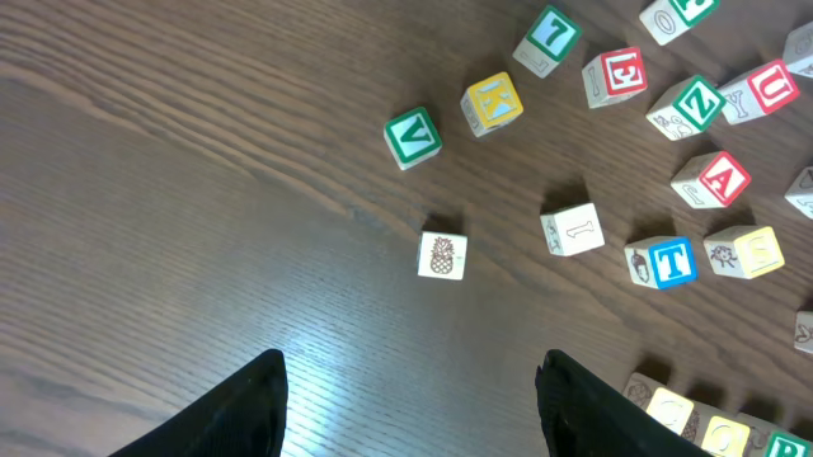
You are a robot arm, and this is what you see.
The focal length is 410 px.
[request] how much further does the gripper need to advance to be level with the red-lettered cube located at (614, 75)
Measure in cm.
[reply] about 22.8 centimeters
[request] How far forward along the gripper's pointing direction does the pineapple block located at (441, 251) sit relative to the gripper's fingertips? Measure in cm.
[reply] about 17.0 centimeters
[request] how far left-right is the red-lettered cube located at (614, 75) relative to the hand
Measure in cm.
[reply] 14.1 centimeters to the right
[request] In the wrist-mounted camera's picture, how far above or below the tool's aim does the red-lettered cube located at (614, 75) appear? Measure in cm.
[reply] 4.3 centimeters up
